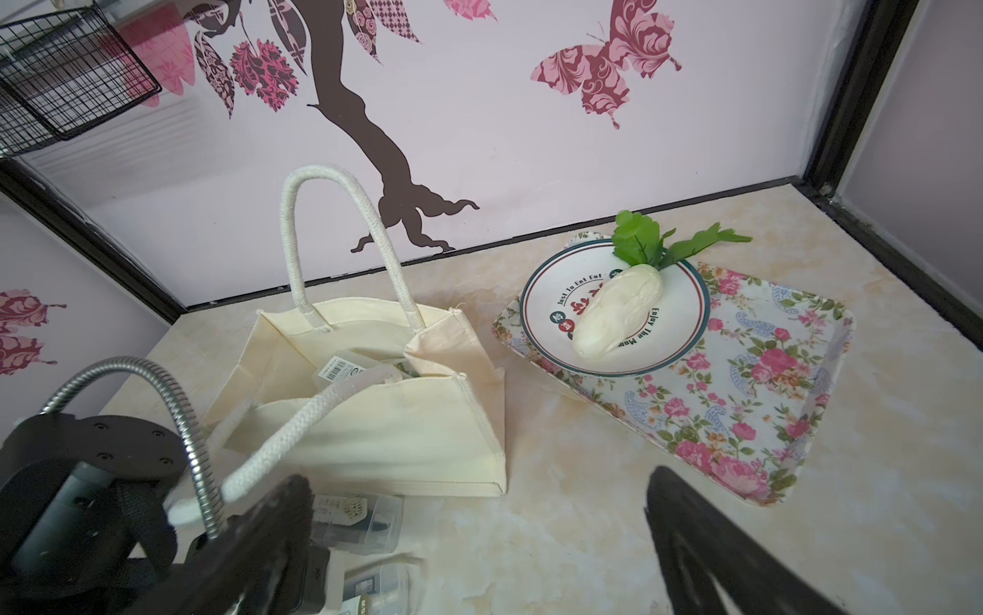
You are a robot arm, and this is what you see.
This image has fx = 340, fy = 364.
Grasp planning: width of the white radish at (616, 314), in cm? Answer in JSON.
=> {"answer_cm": 5.4}
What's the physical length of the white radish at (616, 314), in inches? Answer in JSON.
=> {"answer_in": 4.9}
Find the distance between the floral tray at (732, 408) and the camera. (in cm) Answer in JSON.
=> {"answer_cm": 30.6}
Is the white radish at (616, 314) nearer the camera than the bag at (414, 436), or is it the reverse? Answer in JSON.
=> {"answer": "bag"}
